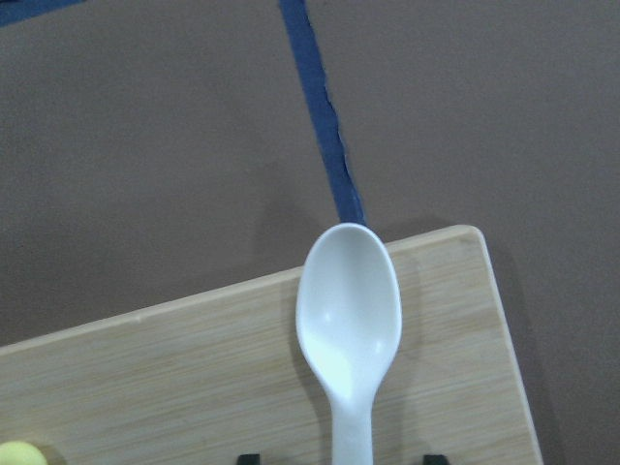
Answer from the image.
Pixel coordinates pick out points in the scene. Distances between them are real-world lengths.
Question: dist the point at (469, 237) to the point at (28, 266)? Roughly is fine.
Answer: 162 mm

Question: How far is the point at (232, 369) from where the picture was taken? Roughly is fine.
Answer: 153 mm

Question: How far from the camera would you say the point at (28, 266) is? Roughly is fine.
Answer: 171 mm

